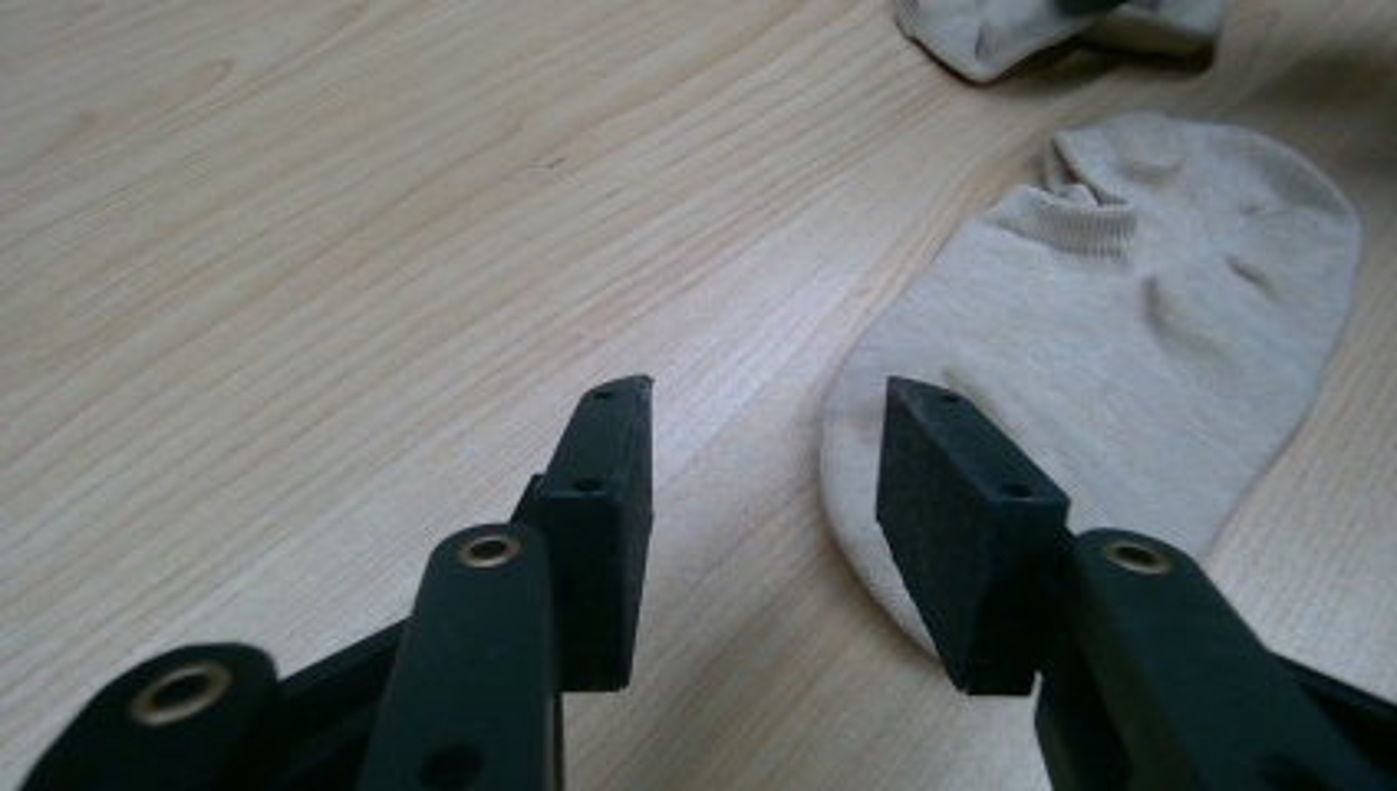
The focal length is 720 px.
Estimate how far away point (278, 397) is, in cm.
16.4
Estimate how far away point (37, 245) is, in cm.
18.9
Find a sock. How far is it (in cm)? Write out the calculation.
Position in the image: (1128, 308)
Opposite edges: (946, 248), (1230, 509)
Span in the image = sqrt((1230 - 946)**2 + (509 - 248)**2) = 386 px
Actual span ~ 8.6 cm
Depth = focal length * actual span / span in the image = 720 * 8.6 / 386 = 16.0 cm
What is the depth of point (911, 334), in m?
0.172
